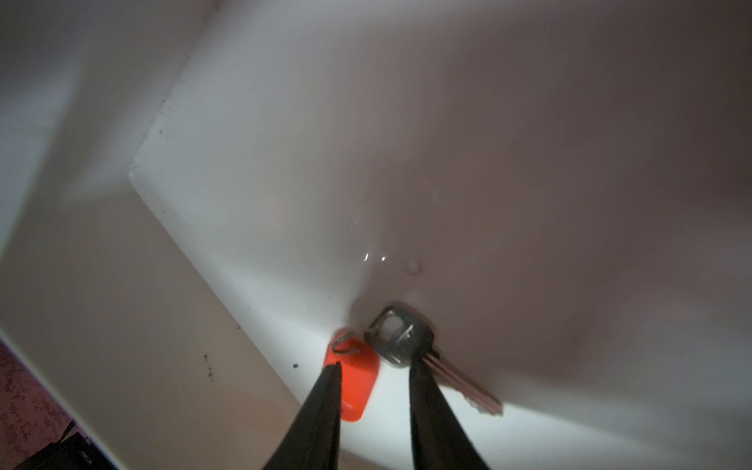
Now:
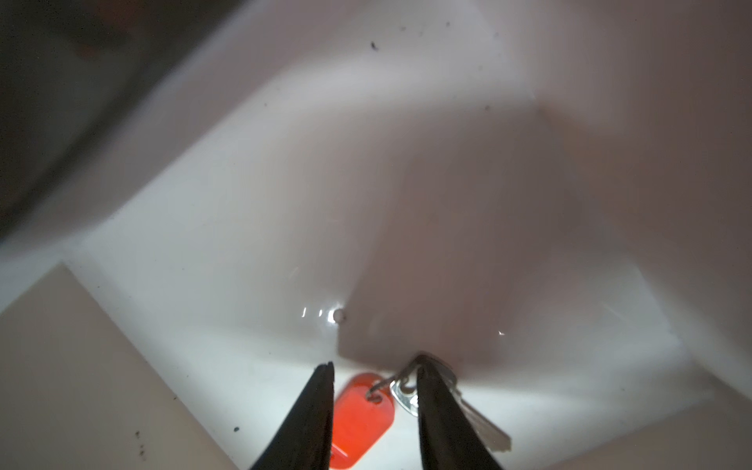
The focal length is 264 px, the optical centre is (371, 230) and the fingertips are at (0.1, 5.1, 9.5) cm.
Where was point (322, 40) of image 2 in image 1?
out of view
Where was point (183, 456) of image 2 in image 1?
[247, 382]
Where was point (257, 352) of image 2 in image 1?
[314, 295]
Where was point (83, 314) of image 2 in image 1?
[150, 236]
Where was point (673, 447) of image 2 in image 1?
out of view
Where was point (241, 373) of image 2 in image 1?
[298, 313]
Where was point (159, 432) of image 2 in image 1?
[225, 358]
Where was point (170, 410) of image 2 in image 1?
[233, 339]
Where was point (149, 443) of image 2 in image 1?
[216, 367]
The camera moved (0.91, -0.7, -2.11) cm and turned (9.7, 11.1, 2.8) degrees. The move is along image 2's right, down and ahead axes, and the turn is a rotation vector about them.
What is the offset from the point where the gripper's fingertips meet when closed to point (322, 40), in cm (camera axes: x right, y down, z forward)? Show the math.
Same point in image 1: out of view, so can't triangulate
Depth ≈ 8.5 cm
Right of the camera ≈ -1.6 cm
Down from the camera ≈ -5.7 cm
Offset = (right, down, depth) − fingertips = (-1.6, -5.7, 8.5) − (0.1, 5.1, 9.5) = (-1.7, -10.8, -1.0) cm
Between the fingers? no
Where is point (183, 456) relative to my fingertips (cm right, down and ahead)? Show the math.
Same point in image 1: (247, 382)
Lens distortion: small, but non-square pixels can throw off triangulation
Depth ≈ 11.5 cm
Right of the camera ≈ -8.2 cm
Down from the camera ≈ 9.2 cm
Offset = (right, down, depth) − fingertips = (-8.2, 9.2, 11.5) − (0.1, 5.1, 9.5) = (-8.3, 4.1, 2.0) cm
Between the fingers? no
